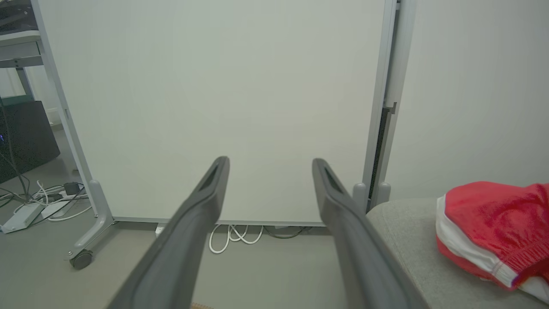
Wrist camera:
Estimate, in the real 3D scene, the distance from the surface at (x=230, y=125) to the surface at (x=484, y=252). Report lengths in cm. 58.5 centimetres.
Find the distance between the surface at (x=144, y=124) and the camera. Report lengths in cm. 65.2 centimetres.
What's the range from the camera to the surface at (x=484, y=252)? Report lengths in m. 0.213 metres.
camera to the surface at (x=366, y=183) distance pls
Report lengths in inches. 26.8 inches.
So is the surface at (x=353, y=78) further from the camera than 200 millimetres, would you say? Yep.
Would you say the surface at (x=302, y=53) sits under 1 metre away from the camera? Yep.
